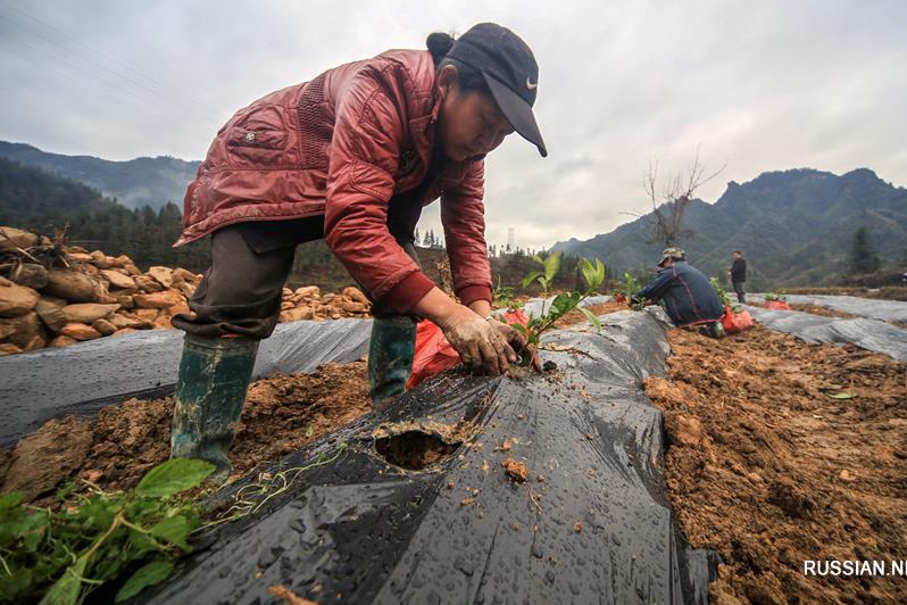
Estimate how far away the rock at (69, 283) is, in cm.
255.9
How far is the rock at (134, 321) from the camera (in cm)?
267.3
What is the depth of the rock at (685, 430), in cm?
118.0
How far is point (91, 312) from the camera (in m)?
2.484
